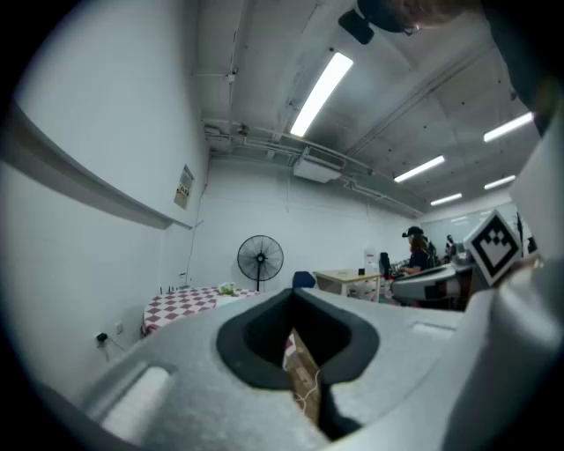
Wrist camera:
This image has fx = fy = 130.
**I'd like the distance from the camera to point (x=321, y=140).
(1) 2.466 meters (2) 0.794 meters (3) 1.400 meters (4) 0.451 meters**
1

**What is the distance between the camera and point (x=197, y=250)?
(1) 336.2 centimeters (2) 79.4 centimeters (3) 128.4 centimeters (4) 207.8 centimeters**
4

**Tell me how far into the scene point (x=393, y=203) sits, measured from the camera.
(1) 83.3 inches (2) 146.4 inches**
2

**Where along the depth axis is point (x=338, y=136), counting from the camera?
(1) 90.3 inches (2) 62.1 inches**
1

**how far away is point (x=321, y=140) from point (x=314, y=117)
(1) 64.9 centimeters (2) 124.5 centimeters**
2

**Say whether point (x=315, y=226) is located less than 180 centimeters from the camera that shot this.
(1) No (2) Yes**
1

